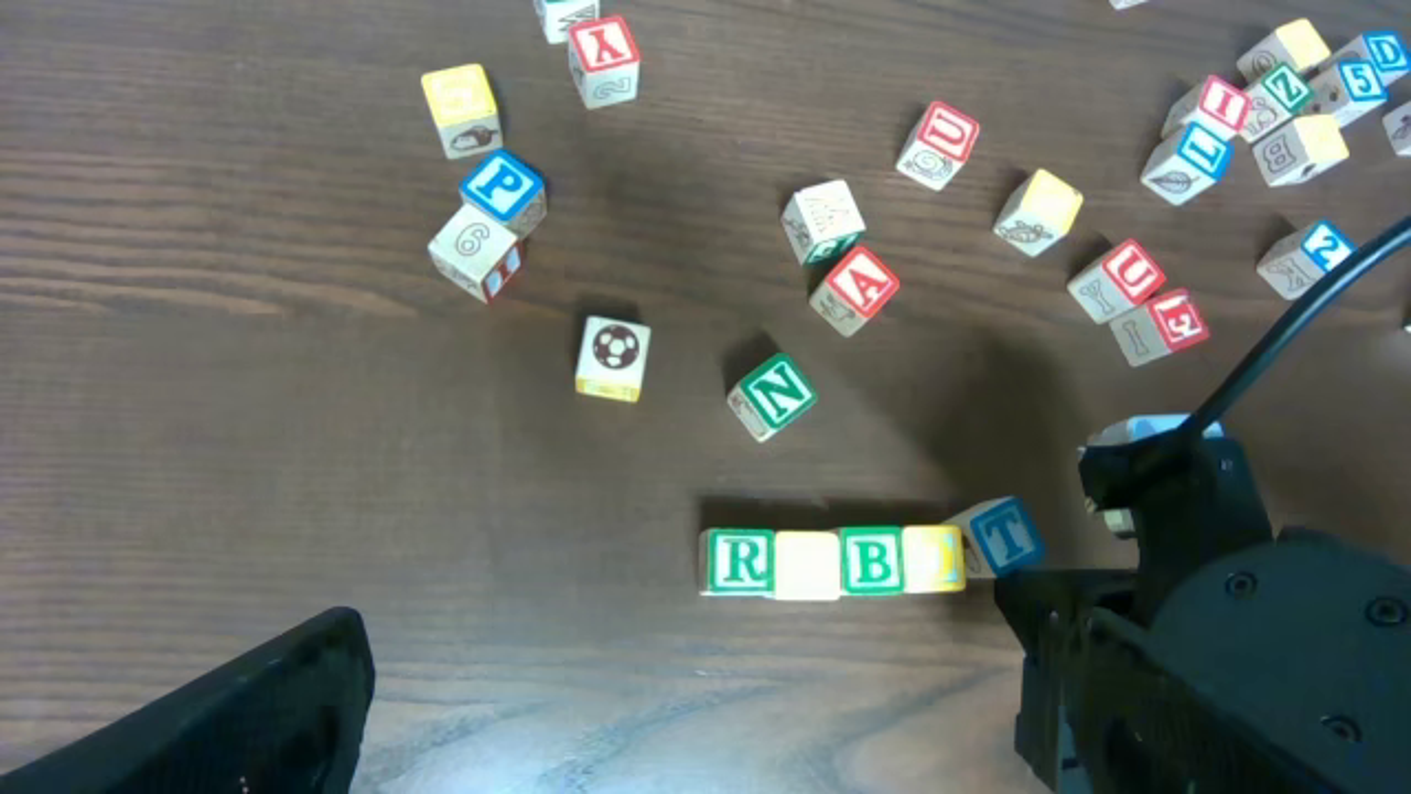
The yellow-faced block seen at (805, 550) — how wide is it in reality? ~1 in
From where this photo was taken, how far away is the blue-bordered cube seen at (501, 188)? ~13 in
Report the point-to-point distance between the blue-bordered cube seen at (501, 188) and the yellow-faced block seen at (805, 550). ~9 in
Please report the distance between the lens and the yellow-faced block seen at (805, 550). ~13 in
